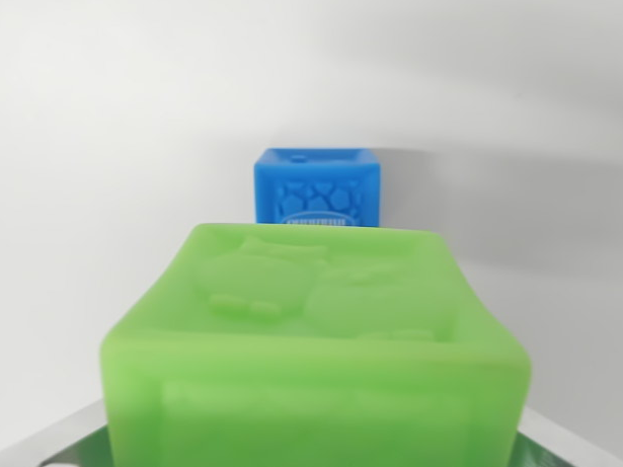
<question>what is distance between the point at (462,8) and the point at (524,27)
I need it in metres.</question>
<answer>approx. 0.031 metres</answer>
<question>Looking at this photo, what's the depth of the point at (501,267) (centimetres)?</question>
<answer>approx. 28.0 centimetres</answer>
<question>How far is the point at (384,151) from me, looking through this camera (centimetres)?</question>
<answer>approx. 26.5 centimetres</answer>
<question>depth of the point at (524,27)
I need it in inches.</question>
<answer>approx. 9.7 inches</answer>
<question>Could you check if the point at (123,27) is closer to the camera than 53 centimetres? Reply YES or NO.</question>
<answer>YES</answer>
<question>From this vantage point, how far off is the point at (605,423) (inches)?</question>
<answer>approx. 12.0 inches</answer>
